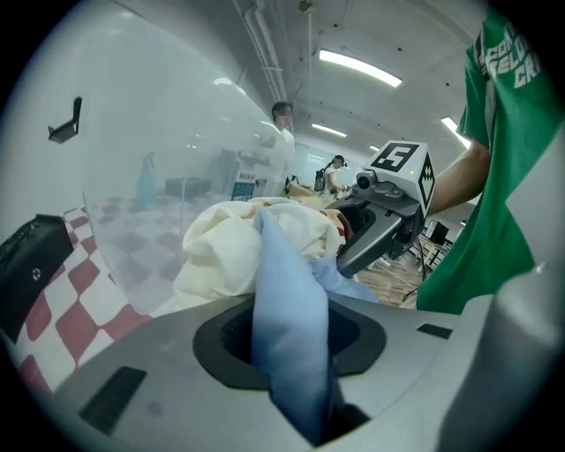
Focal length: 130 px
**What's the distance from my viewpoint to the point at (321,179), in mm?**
It's about 2427 millimeters away.

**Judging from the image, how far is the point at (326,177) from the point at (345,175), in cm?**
351.6 centimeters or so.

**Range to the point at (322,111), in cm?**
385.9 centimeters from the camera.

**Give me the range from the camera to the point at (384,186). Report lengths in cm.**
Depth: 14.8 centimeters.

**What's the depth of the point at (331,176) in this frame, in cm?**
Approximately 224.7 centimeters.

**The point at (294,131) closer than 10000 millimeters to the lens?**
yep

